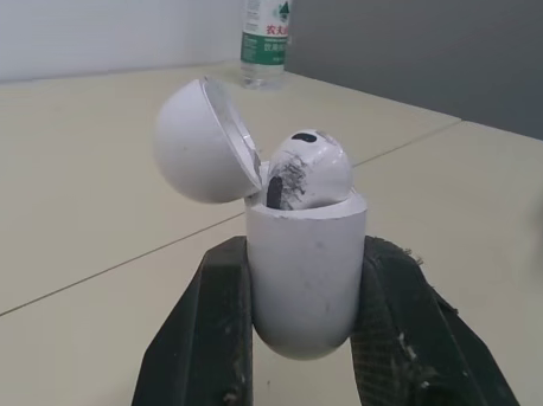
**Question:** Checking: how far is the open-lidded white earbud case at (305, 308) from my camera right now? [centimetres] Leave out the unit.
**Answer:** 7.5

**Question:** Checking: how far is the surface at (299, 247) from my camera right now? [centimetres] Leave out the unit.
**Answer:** 7.2

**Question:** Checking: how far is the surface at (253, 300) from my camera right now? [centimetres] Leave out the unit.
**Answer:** 8.0

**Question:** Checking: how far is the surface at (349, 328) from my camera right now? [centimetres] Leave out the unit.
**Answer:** 7.9

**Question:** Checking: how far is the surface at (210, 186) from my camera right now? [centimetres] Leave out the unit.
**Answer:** 7.6

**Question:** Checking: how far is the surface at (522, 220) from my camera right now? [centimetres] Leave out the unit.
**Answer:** 38.4

